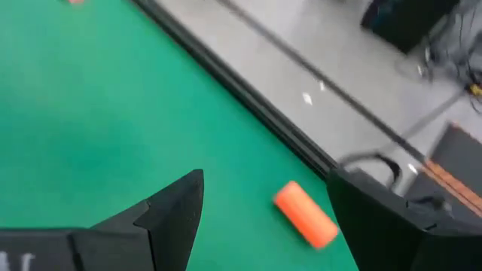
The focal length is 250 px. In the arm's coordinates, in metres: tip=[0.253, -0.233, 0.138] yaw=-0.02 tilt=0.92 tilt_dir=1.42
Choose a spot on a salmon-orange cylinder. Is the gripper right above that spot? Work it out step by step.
Salmon-orange cylinder: at (295, 203)
Going straight down, the gripper lands at: (228, 236)
Error right in the image ≈ 0.060 m
Error up in the image ≈ 0.027 m
Image right, in the arm's axes = (cos(yaw), sin(yaw)) = (cos(-0.02), sin(-0.02)) = (1.000, -0.020)
Image up, in the arm's axes = (-sin(yaw), cos(yaw)) = (0.020, 1.000)
Move = error right · image right + error up · image up = 0.060 · (1.000, -0.020) + 0.027 · (0.020, 1.000) = (0.061, 0.026) m
Goal = tip + move = (0.253, -0.233) + (0.061, 0.026) = (0.314, -0.207) m
Length of the move = √(0.061² + 0.026²) = 0.066 m
Lined up (within 0.02 m)? 0.066 ≥ 0.02, so no
